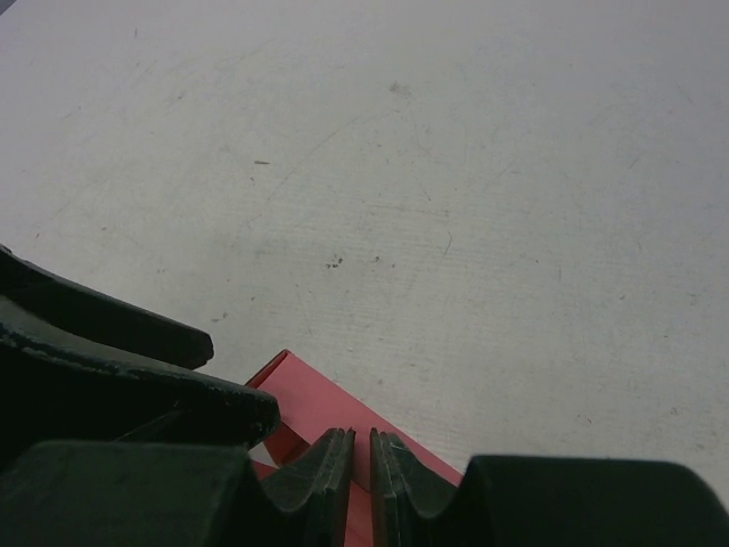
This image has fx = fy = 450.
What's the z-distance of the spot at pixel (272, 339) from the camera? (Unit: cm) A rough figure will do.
I'd estimate 25 cm.

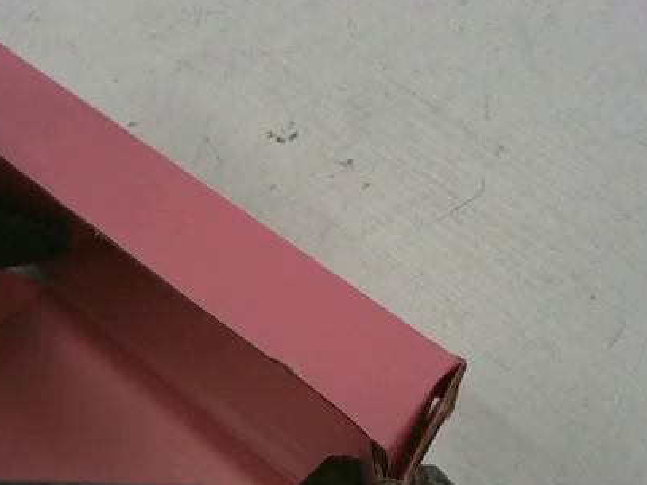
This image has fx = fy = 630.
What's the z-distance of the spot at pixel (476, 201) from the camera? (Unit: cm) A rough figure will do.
I'd estimate 22 cm.

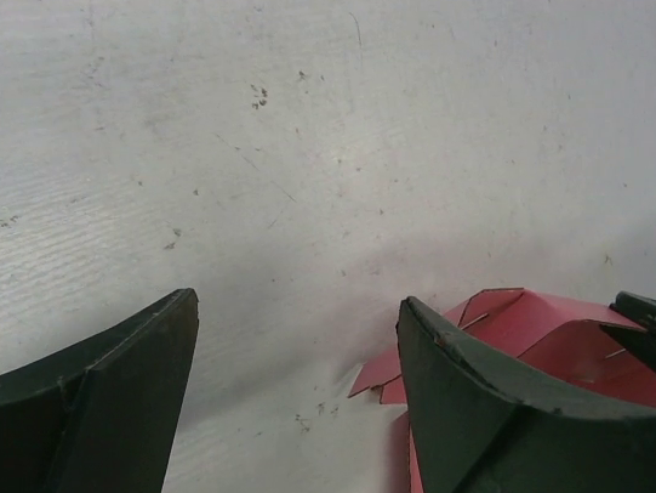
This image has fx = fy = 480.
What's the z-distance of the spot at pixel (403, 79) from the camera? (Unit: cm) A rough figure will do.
I'd estimate 27 cm.

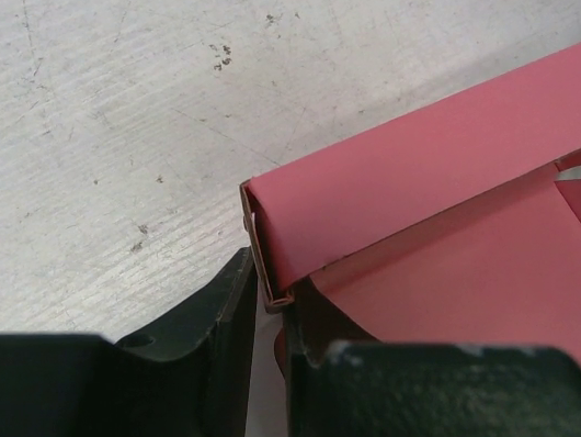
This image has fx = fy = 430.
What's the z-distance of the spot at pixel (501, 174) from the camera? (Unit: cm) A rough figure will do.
I'd estimate 9 cm.

